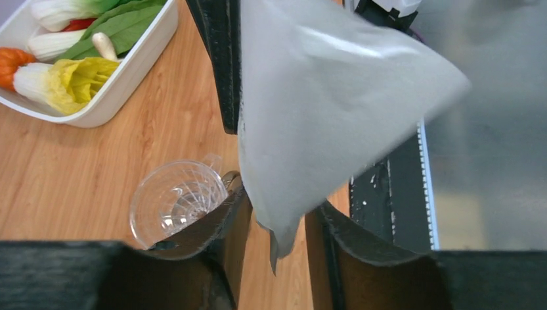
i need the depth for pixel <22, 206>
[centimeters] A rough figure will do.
50 cm.

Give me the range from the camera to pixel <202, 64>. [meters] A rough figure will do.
0.58 m.

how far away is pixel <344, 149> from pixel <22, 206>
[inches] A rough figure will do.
25 in.

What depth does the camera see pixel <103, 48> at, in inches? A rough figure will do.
21 in.

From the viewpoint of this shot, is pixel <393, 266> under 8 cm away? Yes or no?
Yes.

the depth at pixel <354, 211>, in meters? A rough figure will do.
0.45 m.

